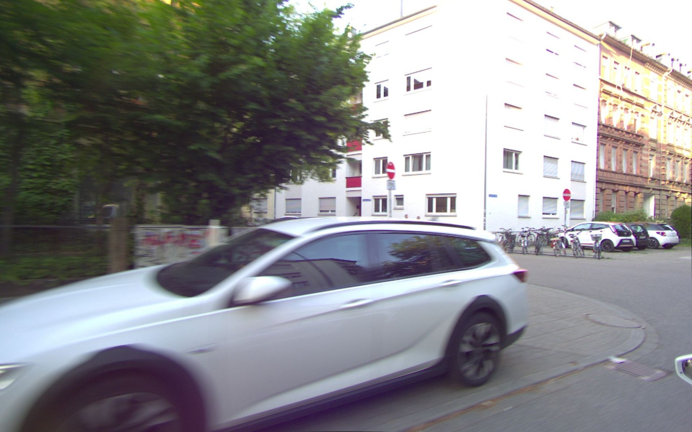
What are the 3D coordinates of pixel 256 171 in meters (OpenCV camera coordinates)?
(-1.90, -0.94, 7.32)

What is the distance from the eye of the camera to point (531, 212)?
24.1m

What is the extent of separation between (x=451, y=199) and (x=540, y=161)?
6512 millimetres

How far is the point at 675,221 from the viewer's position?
23.5m

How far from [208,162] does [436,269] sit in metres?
5.26

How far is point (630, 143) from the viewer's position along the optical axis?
31.7 meters

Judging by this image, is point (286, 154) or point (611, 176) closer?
point (286, 154)

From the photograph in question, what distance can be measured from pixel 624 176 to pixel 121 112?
37.6 metres

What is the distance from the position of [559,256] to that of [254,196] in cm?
1176

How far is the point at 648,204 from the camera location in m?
34.1

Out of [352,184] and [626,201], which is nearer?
[352,184]

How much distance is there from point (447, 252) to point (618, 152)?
1397 inches

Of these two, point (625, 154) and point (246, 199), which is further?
point (625, 154)

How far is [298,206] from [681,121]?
4077 cm

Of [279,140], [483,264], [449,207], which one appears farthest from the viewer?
[449,207]

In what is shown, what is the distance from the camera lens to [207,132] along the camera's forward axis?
7.41m

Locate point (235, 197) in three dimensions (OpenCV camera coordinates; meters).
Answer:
(-2.26, -0.40, 7.10)

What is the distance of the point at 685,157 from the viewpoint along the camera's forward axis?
124 feet

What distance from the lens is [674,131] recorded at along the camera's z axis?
36690 millimetres

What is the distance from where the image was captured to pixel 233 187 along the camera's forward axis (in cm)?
669

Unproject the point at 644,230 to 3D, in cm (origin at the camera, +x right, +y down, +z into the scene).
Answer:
(1606, 61, 1927)

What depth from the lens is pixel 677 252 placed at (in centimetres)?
1597

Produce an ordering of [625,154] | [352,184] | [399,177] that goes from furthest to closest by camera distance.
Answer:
[625,154] → [352,184] → [399,177]
